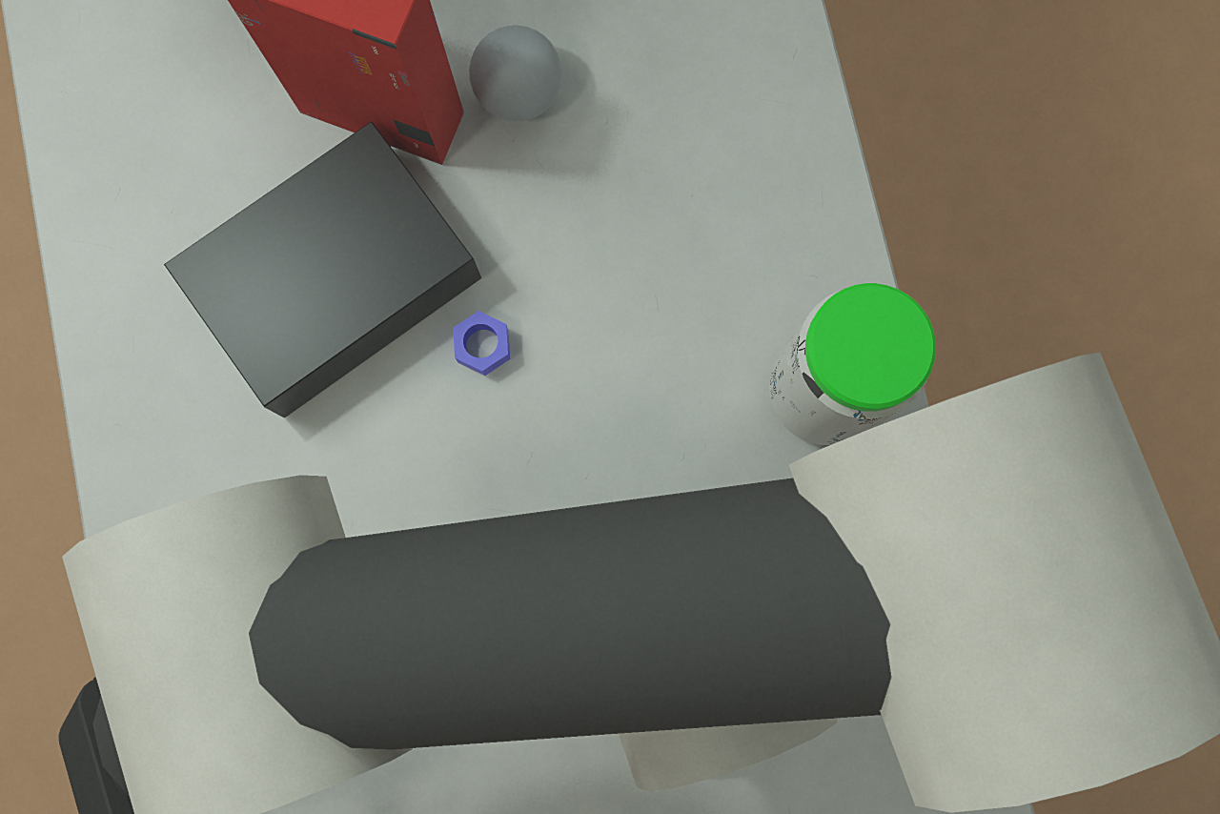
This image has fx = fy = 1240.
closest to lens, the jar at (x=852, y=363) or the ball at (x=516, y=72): the jar
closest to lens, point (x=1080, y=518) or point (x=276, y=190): point (x=1080, y=518)
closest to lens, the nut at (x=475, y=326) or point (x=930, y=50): the nut at (x=475, y=326)
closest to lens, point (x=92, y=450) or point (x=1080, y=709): point (x=1080, y=709)
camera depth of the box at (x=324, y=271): 72.3 cm
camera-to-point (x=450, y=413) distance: 75.8 cm
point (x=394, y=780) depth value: 72.6 cm
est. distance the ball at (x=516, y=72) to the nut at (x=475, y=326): 15.2 cm
